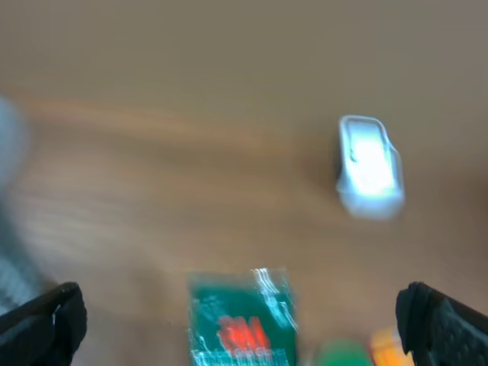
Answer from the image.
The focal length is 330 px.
Image-frame vertical shift to point the jaws at the green packet = down
the green packet ahead of fingertips along the tool axis (cm) = 22.5
